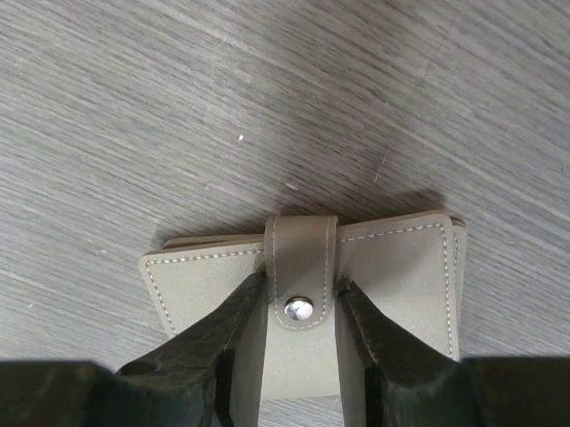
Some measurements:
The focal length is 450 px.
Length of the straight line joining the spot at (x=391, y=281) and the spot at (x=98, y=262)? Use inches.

4.2 in.

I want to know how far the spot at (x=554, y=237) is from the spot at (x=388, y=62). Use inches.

3.2 in.

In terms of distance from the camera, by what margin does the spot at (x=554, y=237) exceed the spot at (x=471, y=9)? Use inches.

1.3 in.

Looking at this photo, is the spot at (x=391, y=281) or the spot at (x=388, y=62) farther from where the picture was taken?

The spot at (x=391, y=281).

